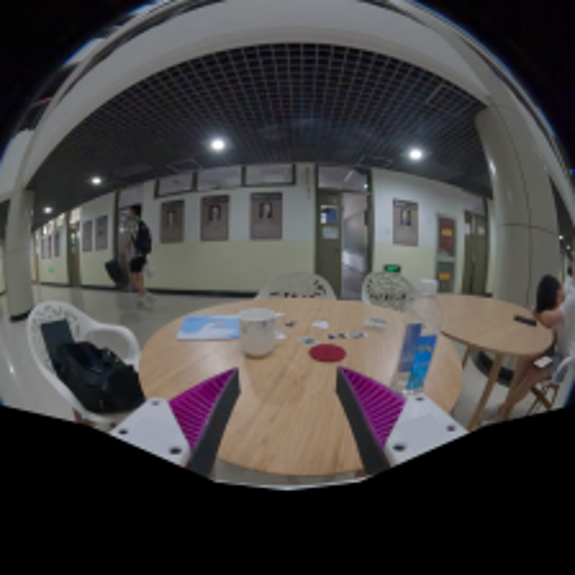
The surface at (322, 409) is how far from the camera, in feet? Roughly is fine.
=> ~1 foot
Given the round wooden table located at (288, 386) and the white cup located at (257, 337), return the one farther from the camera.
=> The white cup
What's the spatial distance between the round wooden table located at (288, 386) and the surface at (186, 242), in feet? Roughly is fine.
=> ~14 feet
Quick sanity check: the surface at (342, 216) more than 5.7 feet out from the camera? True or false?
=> True
